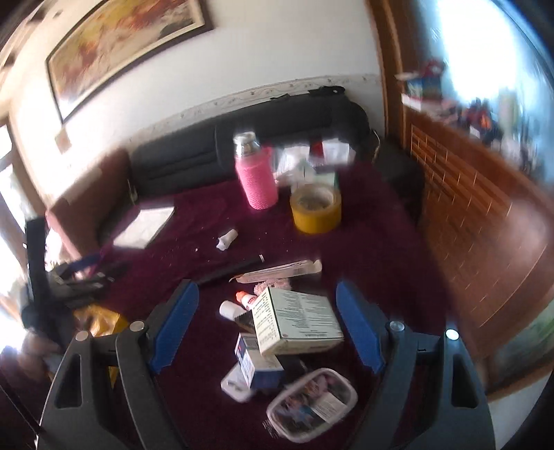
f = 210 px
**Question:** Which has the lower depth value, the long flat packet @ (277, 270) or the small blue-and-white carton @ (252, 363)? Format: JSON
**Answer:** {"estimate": "small blue-and-white carton"}

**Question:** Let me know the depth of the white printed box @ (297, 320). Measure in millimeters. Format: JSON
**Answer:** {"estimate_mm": 214}

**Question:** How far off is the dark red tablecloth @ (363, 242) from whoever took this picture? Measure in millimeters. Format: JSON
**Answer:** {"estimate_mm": 359}

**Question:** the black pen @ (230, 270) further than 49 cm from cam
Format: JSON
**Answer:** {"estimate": false}

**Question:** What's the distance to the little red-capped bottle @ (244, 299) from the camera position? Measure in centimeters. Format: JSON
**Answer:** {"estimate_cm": 31.4}

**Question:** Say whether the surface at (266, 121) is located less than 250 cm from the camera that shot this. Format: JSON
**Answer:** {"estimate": true}

